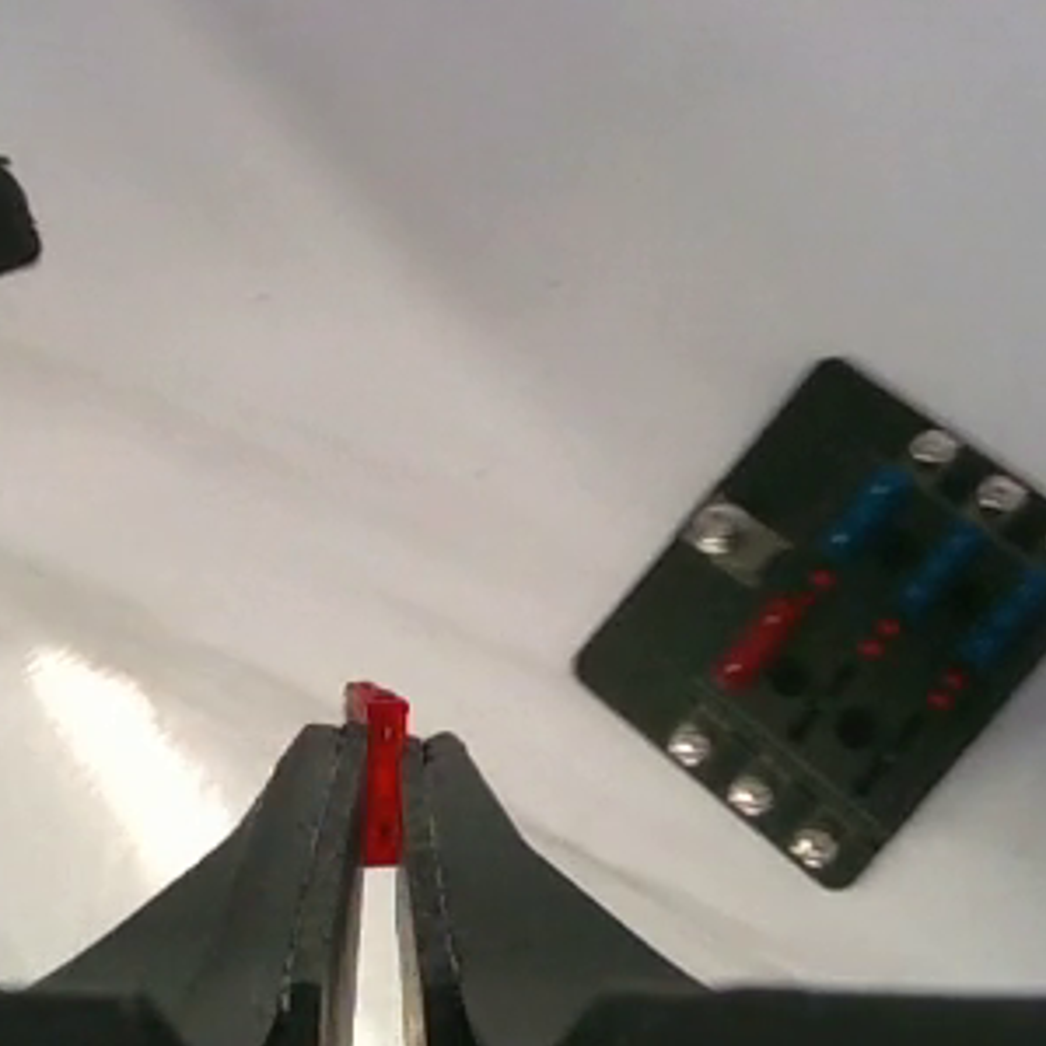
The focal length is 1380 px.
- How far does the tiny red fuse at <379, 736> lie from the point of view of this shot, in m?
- 0.139 m
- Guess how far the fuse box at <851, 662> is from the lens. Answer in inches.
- 10.0 in
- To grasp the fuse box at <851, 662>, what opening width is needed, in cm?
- 8.4 cm
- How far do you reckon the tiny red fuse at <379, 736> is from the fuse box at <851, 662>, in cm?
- 14.2 cm
